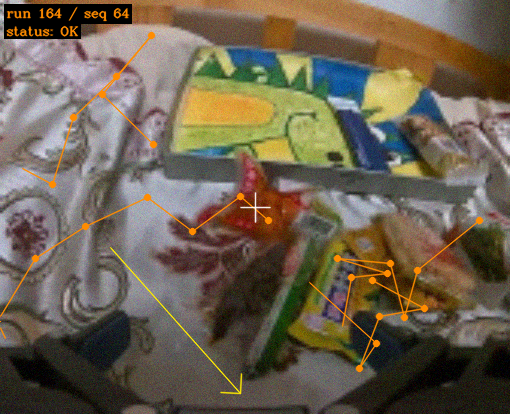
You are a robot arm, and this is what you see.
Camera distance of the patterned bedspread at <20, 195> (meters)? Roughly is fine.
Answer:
0.21 m
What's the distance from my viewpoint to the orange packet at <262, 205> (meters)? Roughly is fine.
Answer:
0.27 m
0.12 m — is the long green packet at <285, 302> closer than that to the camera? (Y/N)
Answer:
N
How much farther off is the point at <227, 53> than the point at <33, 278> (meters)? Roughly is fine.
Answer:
0.29 m
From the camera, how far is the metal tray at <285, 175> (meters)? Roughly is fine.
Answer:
0.33 m
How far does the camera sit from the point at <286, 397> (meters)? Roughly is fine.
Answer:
0.18 m
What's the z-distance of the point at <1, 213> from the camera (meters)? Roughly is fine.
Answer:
0.19 m
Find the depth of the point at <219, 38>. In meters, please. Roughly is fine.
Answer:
0.49 m
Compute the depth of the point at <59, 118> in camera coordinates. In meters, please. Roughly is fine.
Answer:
0.29 m
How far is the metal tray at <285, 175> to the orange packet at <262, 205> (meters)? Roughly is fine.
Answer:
0.07 m
